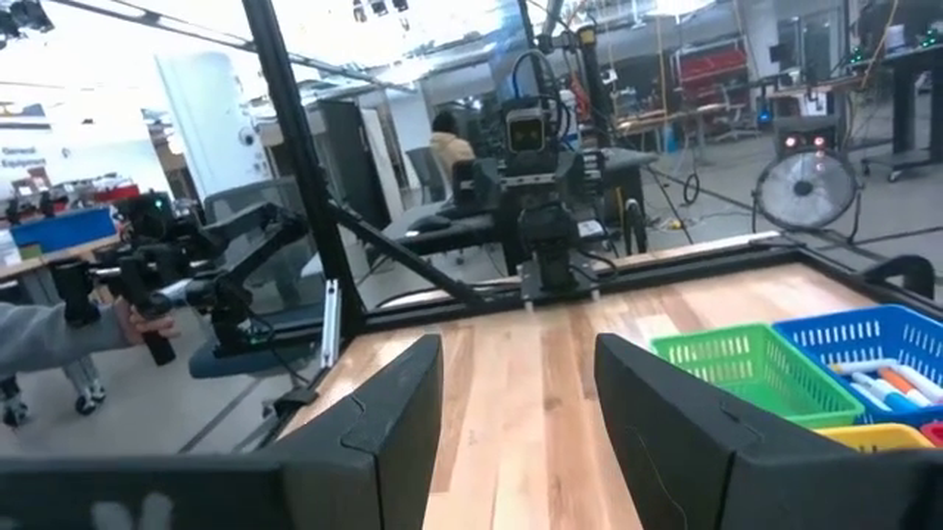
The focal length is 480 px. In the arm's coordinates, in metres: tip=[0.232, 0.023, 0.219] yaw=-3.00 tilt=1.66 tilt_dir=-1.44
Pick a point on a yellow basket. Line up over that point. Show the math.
Yellow basket: at (881, 436)
Going straight down, the gripper lands: below the image
Offset right in the image ≈ 0.221 m
Offset up in the image ≈ 0.161 m
Image right, in the arm's axes = (cos(yaw), sin(yaw)) = (cos(-3.00), sin(-3.00)) = (-0.990, -0.141)
Image up, in the arm's axes = (-sin(yaw), cos(yaw)) = (0.141, -0.990)
Move = offset right × image right + offset up × image up = 0.221 × (-0.990, -0.141) + 0.161 × (0.141, -0.990) = (-0.196, -0.191) m
New position = tip + move = (0.232, 0.023) + (-0.196, -0.191) = (0.036, -0.168) m
Distance to move = √((-0.196)² + (-0.191)²) = 0.274 m
Lined up already (within 0.02 m)? 0.274 ≥ 0.02, so no
